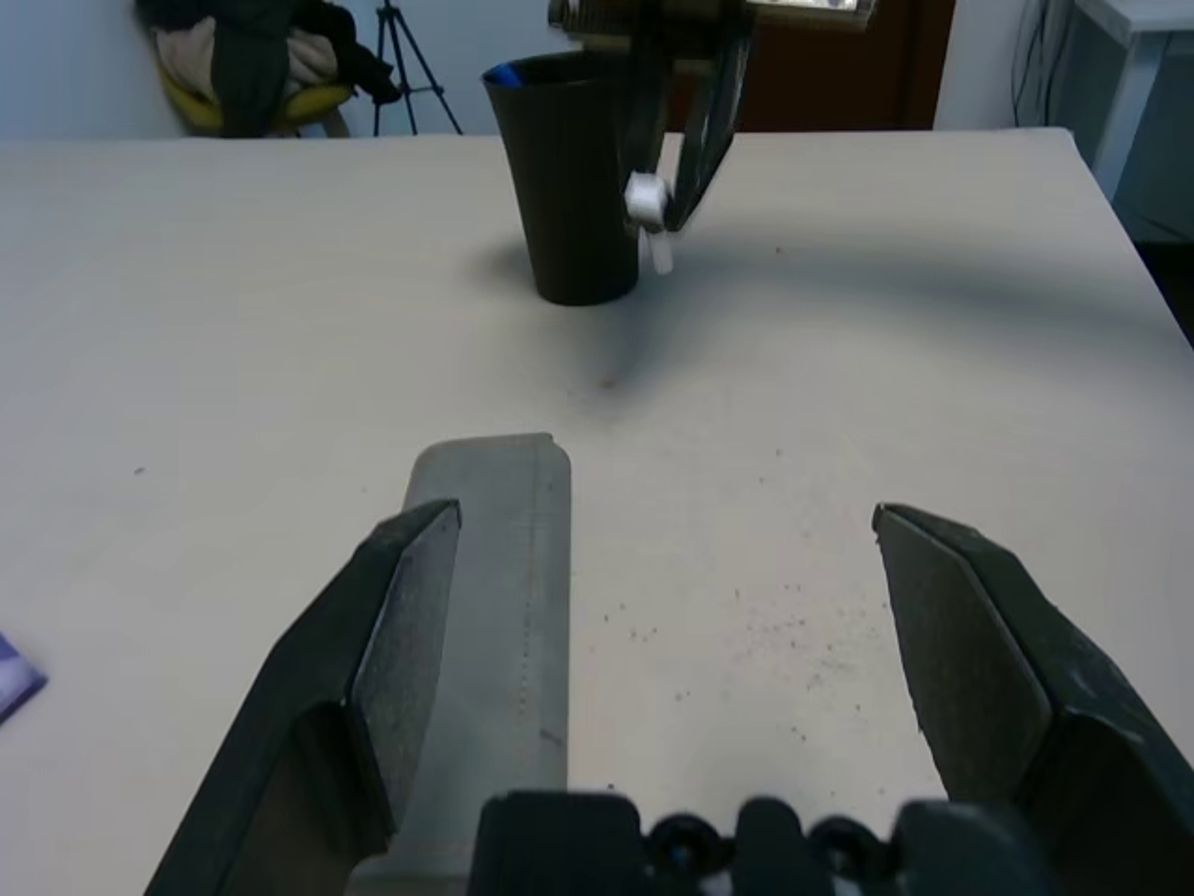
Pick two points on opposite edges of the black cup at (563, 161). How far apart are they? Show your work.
Physical size ≈ 13.2 cm
Edges: (550, 56), (581, 305)
Size in the image = √((581 - 550)² + (305 - 56)²) = 251 px
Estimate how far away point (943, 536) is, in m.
0.101
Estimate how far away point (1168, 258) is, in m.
1.758
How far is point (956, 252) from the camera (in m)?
0.411
